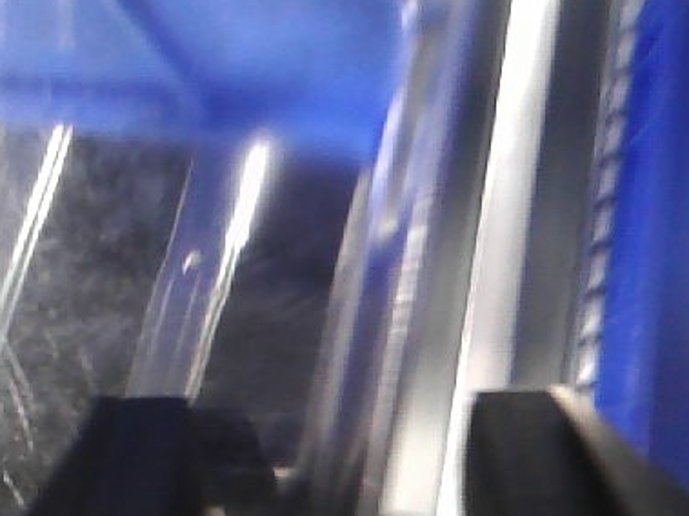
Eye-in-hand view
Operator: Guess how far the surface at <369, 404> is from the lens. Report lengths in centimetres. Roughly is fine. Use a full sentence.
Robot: The surface at <369, 404> has a depth from the camera of 23 cm.
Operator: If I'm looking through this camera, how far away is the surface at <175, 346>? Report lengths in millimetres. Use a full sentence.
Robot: The surface at <175, 346> is at a depth of 247 mm.
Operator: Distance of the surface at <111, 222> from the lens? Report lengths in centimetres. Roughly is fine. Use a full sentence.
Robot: From where the picture was taken, the surface at <111, 222> is about 26 cm away.
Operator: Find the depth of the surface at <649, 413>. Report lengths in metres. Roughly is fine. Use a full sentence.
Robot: Looking through the camera, the surface at <649, 413> is about 0.19 m away.
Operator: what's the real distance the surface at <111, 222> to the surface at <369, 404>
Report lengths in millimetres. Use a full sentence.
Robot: The distance separating the surface at <111, 222> and the surface at <369, 404> is roughly 92 mm.
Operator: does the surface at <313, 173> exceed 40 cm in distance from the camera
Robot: nope
